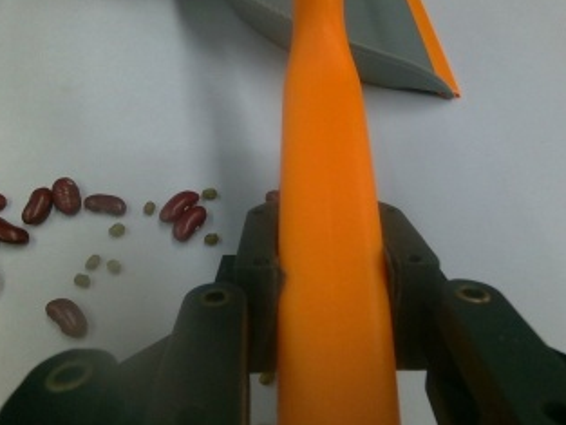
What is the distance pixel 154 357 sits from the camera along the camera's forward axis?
6.8cm

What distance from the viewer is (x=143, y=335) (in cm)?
12.8

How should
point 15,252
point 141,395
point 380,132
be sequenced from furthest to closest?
point 380,132 → point 15,252 → point 141,395

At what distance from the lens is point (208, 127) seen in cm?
17.6

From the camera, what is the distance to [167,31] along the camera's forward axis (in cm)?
20.1

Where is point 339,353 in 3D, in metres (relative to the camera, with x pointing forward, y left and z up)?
(0.071, -0.010, -0.026)

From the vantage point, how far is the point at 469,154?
195 millimetres

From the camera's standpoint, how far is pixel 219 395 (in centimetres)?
5.0

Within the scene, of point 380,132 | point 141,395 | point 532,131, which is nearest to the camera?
point 141,395

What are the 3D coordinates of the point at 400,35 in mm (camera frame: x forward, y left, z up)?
(226, -68, 103)

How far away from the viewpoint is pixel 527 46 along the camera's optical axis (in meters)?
0.254

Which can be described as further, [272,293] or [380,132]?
[380,132]

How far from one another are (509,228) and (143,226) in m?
0.157

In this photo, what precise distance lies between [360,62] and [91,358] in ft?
0.578

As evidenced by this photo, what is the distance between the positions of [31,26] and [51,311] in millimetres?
144

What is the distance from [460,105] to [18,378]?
0.227 meters

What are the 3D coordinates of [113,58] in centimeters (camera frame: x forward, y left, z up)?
(18.6, 8.1, 7.3)

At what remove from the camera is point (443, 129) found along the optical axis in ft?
0.660

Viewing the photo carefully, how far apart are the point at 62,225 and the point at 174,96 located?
0.249 feet

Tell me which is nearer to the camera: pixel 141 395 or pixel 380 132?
pixel 141 395

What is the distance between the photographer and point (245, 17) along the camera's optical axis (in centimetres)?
20.7

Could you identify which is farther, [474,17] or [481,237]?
[474,17]

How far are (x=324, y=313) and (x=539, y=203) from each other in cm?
16.4
